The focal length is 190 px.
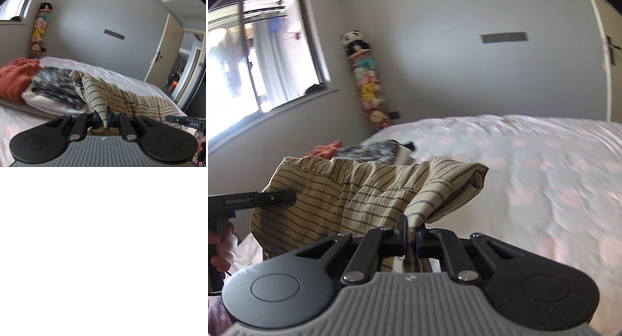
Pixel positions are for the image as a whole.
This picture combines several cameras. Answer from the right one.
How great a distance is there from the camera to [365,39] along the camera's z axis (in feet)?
5.745

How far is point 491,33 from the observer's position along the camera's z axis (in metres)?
1.234

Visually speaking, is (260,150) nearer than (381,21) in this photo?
Yes

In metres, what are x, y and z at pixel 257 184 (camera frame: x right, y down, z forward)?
(-1.220, 0.096, 1.155)

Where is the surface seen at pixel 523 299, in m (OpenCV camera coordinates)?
(0.033, 0.038, 0.040)

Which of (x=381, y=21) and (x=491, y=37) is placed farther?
(x=381, y=21)

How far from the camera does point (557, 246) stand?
0.911 ft

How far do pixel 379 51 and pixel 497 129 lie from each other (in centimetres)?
165.2

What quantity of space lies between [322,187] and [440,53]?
177.1cm

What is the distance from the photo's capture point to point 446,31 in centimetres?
140.5

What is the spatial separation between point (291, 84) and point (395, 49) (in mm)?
1606

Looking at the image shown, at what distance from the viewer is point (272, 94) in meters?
1.907

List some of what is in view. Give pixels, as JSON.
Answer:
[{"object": "window", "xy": [259, 57]}, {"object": "striped garment", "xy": [353, 199]}]

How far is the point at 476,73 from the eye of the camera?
1.502m

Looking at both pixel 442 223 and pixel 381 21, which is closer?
pixel 442 223

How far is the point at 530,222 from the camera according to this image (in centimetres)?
35.9

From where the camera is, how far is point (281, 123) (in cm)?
130.9

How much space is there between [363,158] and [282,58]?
2731 millimetres
